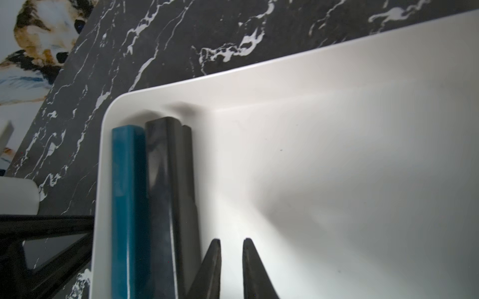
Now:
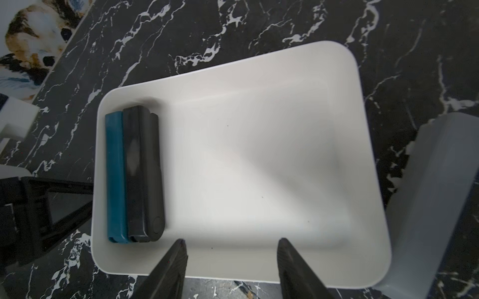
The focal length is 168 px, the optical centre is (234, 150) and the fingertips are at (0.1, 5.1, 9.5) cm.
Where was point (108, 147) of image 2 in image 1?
[114, 173]
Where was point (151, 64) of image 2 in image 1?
[169, 60]
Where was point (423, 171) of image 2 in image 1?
out of view
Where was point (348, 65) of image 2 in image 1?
out of view
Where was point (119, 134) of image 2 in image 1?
[126, 158]
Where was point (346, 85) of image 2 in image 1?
out of view
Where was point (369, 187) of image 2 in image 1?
out of view
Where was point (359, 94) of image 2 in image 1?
out of view
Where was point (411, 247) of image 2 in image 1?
out of view
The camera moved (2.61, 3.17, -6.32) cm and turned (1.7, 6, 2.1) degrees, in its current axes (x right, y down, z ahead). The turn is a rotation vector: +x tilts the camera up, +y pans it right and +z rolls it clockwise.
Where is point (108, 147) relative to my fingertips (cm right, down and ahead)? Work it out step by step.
Match in image 1: (114, 173)
Lens distortion: small
Without the rotation = (114, 173) rotated by (-1.7, -6, -2.1) degrees = (86, 185)
Shift in y = 185 − 147 = 38 px
Pixels from centre = 185 − 150 = 35 px
Depth = (focal length × move down − pixels from centre × move ahead) / shift = (168 × 3.17 − 35 × (-6.32)) / 38 = (532.56 − (-221.2)) / 38 = 753.76 / 38 = 19.8 cm
Right of the camera = (x − centre x) × depth / focal length = (108 − 234) × 19.8 / 168 = -14.9 cm
Down from the camera = (y − centre y) × depth / focal length = (147 − 150) × 19.8 / 168 = -0.4 cm
Offset = (right, down, depth) − fingertips = (-14.9, -0.4, 19.8) − (0.1, 5.1, 9.5) = (-15.0, -5.5, 10.3) cm
Between the fingers? no
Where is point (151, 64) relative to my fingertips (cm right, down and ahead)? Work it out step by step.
Match in image 1: (169, 60)
Lens distortion: small
Without the rotation = (169, 60) rotated by (-1.7, -6, -2.1) degrees = (146, 65)
Shift in x = 146 − 151 = -5 px, too small to triangulate
Depth by eye ≈ 24.3 cm
Right of the camera ≈ -12.0 cm
Down from the camera ≈ -11.7 cm
Offset = (right, down, depth) − fingertips = (-12.0, -11.7, 24.3) − (0.1, 5.1, 9.5) = (-12.1, -16.8, 14.8) cm
Between the fingers? no
